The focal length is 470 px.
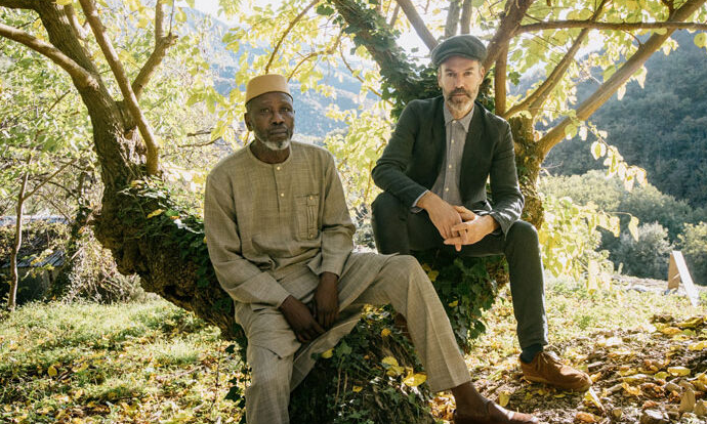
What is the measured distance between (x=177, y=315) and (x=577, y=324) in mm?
6404

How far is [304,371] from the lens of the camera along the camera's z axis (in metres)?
2.28

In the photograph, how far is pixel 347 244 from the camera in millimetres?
2633

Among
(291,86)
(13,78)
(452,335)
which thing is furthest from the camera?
(13,78)

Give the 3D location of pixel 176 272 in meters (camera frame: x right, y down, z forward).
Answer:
(-1.27, 0.44, 3.45)

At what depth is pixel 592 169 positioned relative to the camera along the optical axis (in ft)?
144

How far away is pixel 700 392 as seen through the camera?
228 centimetres

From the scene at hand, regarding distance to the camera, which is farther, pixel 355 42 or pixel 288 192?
pixel 355 42

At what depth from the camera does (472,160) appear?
298 cm

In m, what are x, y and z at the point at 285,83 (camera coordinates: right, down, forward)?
(-0.38, -0.73, 2.65)

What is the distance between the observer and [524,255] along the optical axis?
2.57 metres

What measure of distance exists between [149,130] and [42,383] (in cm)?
316

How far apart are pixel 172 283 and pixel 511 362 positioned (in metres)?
2.66

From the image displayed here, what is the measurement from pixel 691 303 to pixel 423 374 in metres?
7.59

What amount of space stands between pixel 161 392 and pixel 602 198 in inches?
1583

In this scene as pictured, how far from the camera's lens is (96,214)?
14.0ft

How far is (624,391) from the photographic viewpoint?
8.21 ft

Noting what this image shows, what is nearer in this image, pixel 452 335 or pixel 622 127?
pixel 452 335

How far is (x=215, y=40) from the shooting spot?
31.7 ft

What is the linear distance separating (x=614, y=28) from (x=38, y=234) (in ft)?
52.7

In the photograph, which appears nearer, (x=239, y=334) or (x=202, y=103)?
(x=239, y=334)

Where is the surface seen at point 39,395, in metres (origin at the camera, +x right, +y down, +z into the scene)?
(-3.23, 1.90, 5.02)

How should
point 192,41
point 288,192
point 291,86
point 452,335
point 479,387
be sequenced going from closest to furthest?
point 452,335
point 288,192
point 479,387
point 192,41
point 291,86
